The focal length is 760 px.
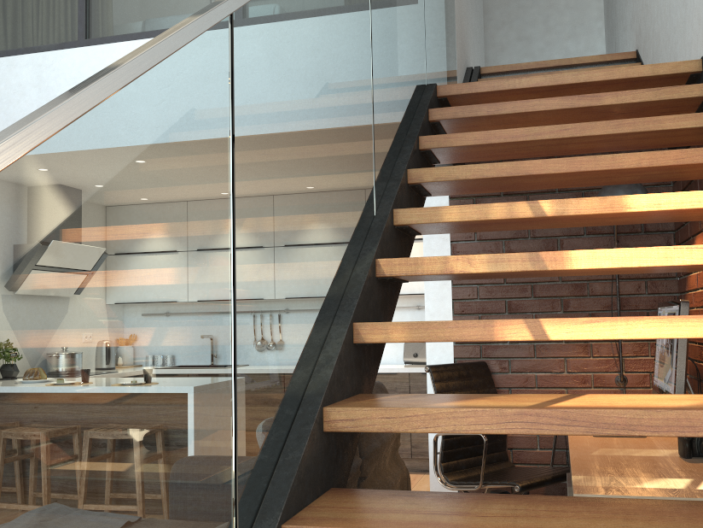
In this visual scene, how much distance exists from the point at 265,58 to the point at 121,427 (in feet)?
2.64

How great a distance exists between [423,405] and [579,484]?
32.5 inches

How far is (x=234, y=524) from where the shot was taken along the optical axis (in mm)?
1232

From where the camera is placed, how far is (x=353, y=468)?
2.23 m

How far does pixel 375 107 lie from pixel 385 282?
570 millimetres

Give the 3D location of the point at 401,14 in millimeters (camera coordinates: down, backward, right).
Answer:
(-936, -2850, 188)

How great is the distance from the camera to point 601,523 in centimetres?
127

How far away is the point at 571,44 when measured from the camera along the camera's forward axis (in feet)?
27.1

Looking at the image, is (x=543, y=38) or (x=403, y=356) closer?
(x=403, y=356)

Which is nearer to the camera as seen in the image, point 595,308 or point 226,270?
point 226,270

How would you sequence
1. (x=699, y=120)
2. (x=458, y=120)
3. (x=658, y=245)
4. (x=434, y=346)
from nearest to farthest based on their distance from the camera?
(x=699, y=120) < (x=458, y=120) < (x=658, y=245) < (x=434, y=346)

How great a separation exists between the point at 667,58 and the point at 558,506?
130 inches

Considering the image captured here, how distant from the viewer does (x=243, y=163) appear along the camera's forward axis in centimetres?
133

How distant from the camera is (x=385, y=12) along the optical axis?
8.41 ft

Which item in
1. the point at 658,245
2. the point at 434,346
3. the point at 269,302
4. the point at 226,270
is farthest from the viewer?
the point at 434,346

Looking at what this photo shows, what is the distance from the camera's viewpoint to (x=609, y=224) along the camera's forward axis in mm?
2423

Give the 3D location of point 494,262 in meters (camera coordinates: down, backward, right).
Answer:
(0.00, -2.00, 0.38)

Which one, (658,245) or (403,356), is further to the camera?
(403,356)

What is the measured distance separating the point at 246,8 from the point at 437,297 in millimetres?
3117

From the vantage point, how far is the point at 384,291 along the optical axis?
218cm

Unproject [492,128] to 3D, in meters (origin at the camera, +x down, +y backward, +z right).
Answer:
(-0.58, -3.25, 0.61)

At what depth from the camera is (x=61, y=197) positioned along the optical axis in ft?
2.74

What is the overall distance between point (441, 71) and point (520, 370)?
5.50 ft
